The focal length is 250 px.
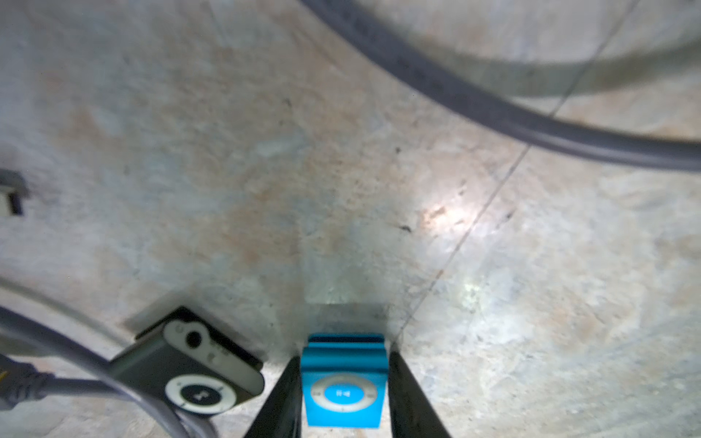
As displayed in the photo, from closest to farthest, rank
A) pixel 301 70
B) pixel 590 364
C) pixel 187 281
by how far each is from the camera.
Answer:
pixel 301 70
pixel 187 281
pixel 590 364

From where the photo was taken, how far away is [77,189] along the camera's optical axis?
6.0cm

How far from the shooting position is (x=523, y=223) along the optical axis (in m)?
0.065

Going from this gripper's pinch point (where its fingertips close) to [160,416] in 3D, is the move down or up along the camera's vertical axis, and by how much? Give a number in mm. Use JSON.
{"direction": "down", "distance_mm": 19}

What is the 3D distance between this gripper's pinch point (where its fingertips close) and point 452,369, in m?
0.042

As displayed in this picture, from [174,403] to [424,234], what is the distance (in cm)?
10.2

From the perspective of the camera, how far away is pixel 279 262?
71 mm

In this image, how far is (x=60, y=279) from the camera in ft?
0.243

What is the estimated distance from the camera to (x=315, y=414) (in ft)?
0.293

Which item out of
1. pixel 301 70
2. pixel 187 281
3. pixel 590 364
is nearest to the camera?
pixel 301 70

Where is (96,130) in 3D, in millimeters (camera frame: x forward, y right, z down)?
(54, -55, -19)

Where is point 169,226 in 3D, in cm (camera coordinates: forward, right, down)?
(6.5, -4.7, 0.1)

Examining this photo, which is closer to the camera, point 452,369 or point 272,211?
point 272,211

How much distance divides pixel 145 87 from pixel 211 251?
3.9cm

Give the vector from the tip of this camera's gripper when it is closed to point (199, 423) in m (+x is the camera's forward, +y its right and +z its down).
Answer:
(0.015, -0.066, 0.034)

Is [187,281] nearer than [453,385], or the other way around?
[187,281]

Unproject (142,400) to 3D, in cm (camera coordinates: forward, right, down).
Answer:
(8.7, -7.2, 5.9)

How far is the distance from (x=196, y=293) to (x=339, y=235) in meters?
0.050

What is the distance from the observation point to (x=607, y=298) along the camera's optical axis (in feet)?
0.257

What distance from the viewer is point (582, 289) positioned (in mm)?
76

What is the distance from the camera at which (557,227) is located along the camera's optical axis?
6.6cm

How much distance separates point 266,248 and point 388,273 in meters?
0.036

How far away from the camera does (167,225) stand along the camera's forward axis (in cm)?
6.5

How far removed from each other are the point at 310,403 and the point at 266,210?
0.067 metres

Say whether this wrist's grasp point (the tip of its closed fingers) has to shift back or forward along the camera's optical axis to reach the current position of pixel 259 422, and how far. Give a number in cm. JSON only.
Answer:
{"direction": "back", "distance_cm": 3.1}

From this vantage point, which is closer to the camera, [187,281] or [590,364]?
[187,281]

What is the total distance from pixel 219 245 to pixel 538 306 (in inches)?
3.96
